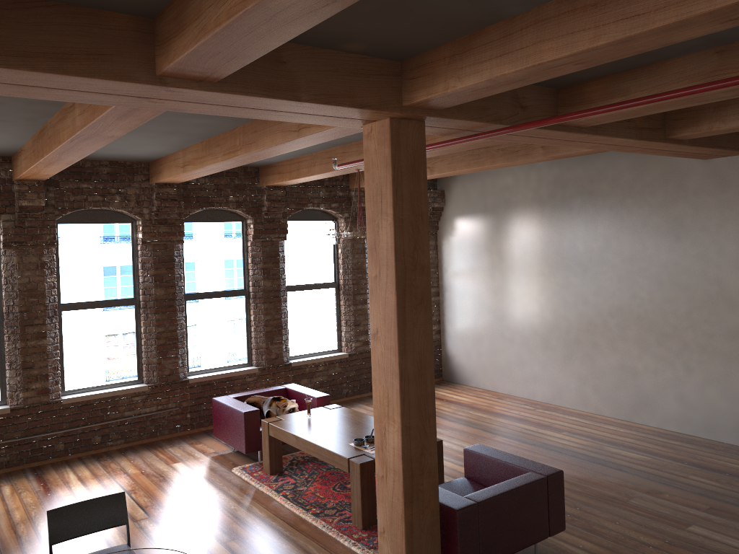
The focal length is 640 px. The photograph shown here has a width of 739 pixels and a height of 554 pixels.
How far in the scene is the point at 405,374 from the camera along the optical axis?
3.96 metres

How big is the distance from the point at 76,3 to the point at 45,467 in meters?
5.89

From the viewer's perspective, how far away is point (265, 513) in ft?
18.2

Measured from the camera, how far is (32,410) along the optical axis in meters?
7.02

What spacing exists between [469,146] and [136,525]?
4306mm

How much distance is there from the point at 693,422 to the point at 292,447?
4541 millimetres

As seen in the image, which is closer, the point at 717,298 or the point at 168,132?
the point at 168,132

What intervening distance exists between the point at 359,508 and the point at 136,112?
3.45 meters

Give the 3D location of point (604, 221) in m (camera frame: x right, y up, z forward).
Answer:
(2.95, 0.32, 8.03)

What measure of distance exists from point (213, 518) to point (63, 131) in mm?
3397

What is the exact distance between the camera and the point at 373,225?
161 inches

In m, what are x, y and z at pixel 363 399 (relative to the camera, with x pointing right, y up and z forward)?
(-0.09, -2.25, 9.42)

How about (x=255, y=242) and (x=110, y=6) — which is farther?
(x=255, y=242)

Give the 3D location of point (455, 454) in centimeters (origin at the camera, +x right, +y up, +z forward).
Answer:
(93, -223, 689)

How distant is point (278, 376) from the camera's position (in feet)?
28.9

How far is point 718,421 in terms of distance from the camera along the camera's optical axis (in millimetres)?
6976

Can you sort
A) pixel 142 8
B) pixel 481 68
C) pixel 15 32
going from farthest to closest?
pixel 481 68 > pixel 142 8 > pixel 15 32

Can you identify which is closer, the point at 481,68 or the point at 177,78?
the point at 177,78

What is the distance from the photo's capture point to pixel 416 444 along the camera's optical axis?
13.2 feet

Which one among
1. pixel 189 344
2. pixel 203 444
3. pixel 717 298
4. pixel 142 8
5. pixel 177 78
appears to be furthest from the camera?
pixel 189 344

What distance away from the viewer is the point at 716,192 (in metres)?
6.91

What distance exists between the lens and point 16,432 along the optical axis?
6.92 meters

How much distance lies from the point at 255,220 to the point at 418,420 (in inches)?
202
